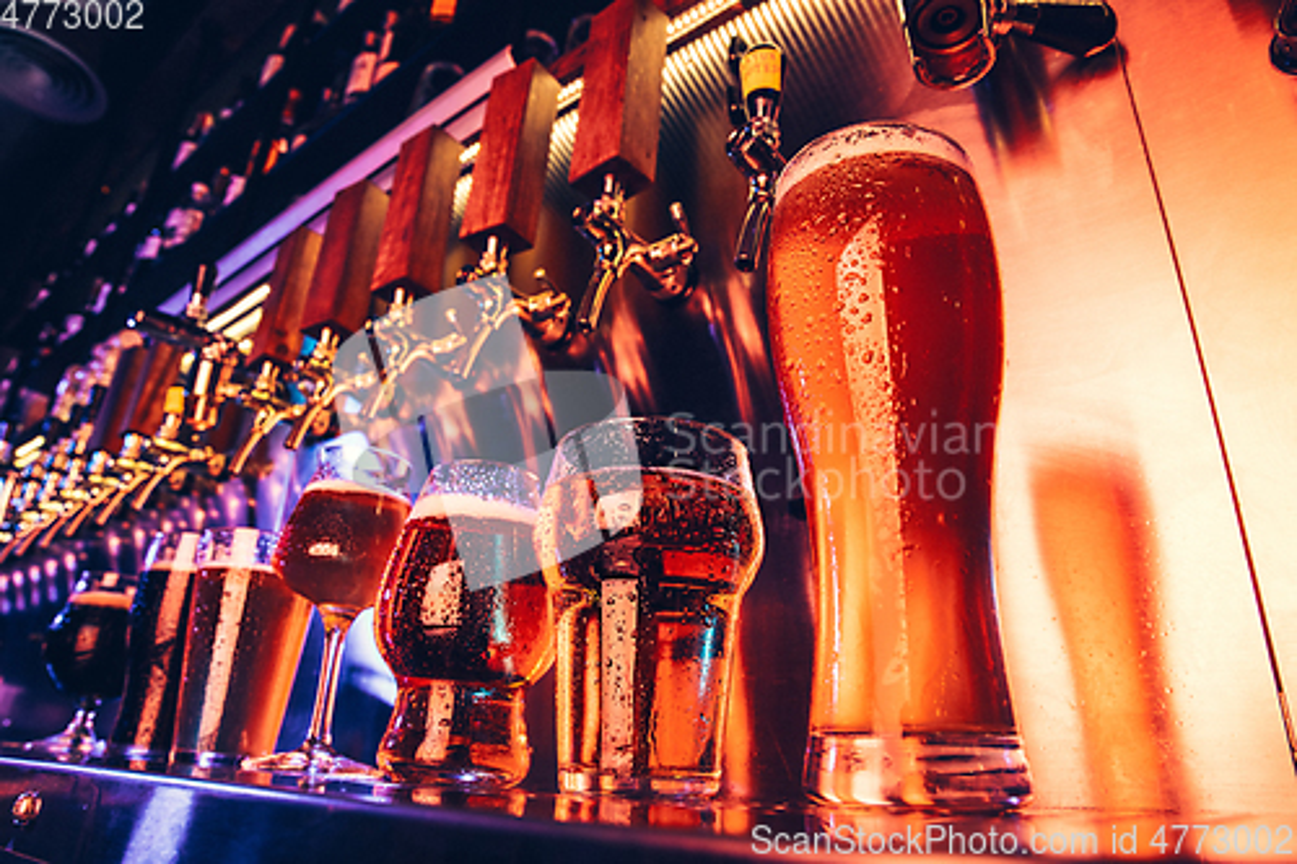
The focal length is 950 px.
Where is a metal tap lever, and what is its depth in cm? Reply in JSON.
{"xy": [756, 141], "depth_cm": 47.6}
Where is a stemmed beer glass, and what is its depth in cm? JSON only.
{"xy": [338, 579], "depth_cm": 50.2}
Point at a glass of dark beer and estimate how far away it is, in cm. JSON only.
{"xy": [898, 463], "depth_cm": 31.9}
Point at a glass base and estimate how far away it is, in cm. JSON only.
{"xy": [919, 771], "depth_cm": 27.8}
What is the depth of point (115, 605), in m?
0.753
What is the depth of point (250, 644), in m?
0.588
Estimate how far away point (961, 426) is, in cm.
32.0
